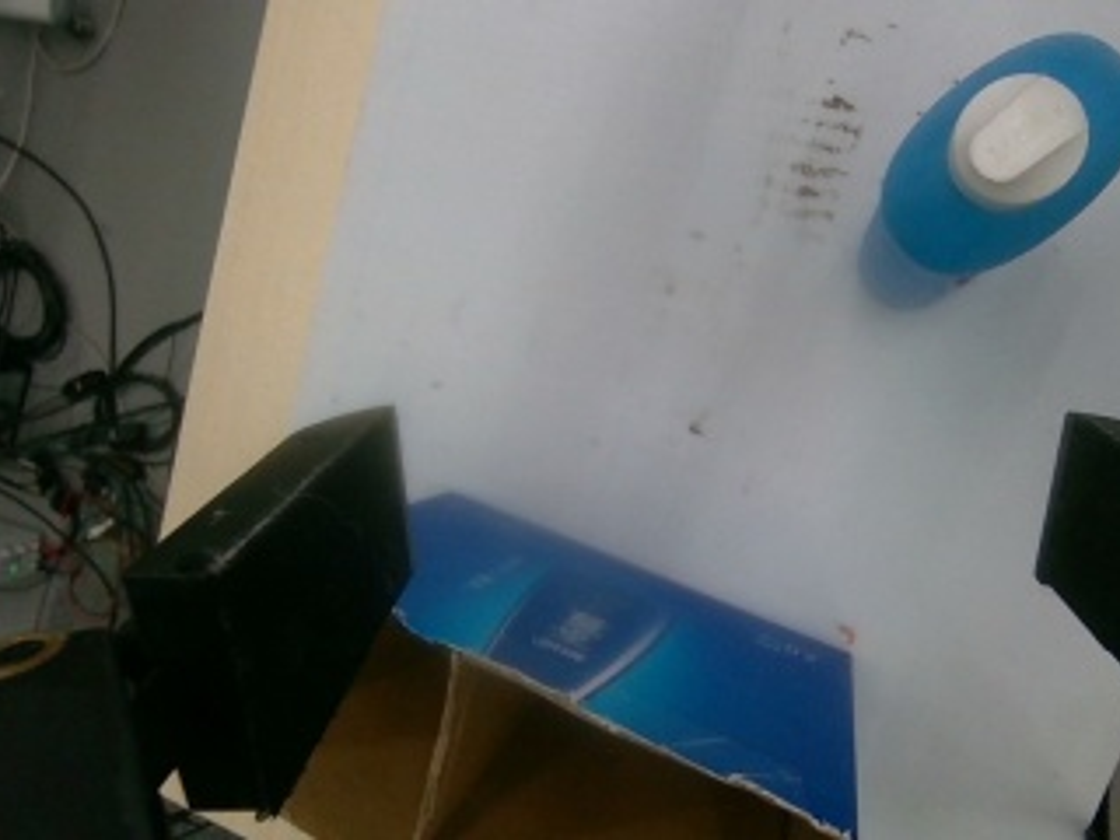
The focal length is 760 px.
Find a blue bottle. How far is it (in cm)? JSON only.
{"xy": [1016, 148], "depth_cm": 19.0}
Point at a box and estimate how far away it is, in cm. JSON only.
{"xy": [579, 705], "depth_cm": 27.2}
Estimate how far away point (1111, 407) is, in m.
0.366
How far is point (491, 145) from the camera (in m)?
0.425
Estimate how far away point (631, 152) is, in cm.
40.7
